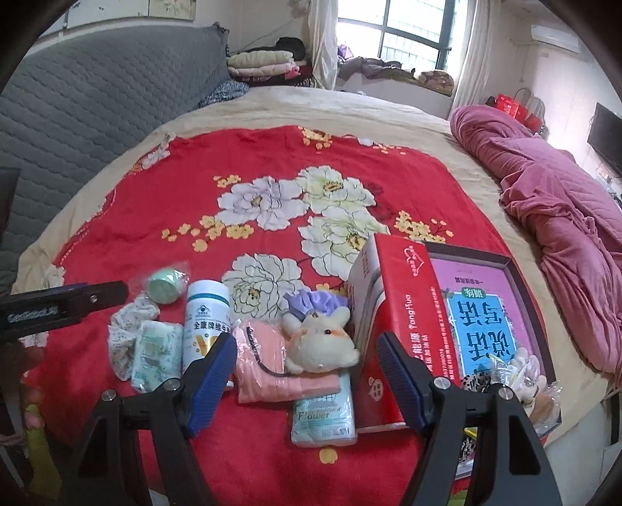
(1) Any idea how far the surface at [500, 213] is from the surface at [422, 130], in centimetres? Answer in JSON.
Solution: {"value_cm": 64.7}
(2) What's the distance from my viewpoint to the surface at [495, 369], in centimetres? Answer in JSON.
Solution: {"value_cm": 19.0}
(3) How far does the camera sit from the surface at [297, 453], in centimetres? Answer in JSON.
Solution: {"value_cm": 16.1}
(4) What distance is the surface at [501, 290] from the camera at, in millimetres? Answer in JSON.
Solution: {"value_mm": 300}
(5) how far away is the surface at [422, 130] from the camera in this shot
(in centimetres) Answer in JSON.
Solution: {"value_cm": 89.0}
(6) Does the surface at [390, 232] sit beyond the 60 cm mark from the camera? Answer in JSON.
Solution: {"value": false}
